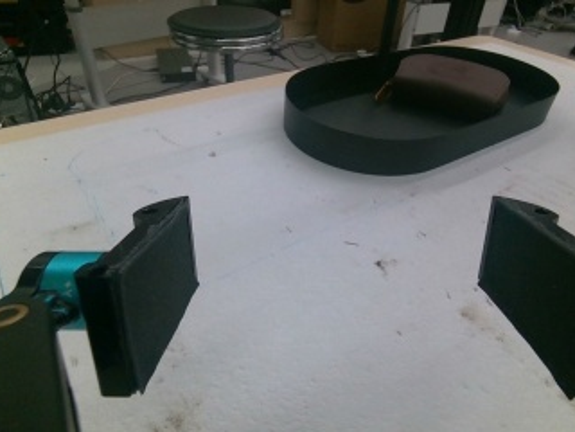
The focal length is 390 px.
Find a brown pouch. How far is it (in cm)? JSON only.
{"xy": [450, 85], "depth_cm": 36.9}
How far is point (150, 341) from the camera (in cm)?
7.8
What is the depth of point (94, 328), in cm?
7.0
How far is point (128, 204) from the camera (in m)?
0.25
